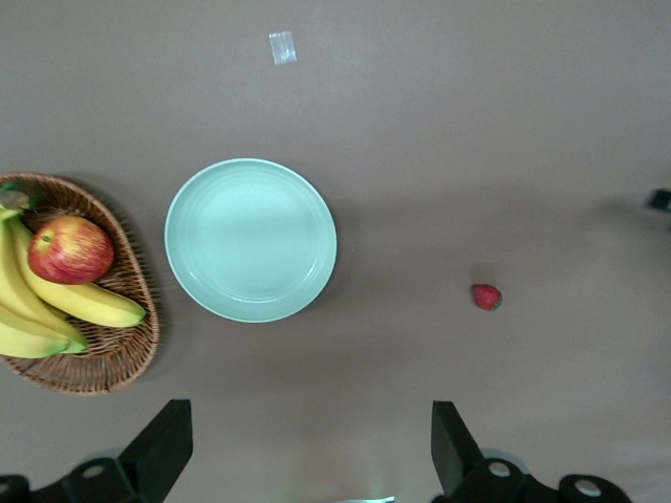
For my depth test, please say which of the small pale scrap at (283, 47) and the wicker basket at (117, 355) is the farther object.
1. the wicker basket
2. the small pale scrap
1. the wicker basket

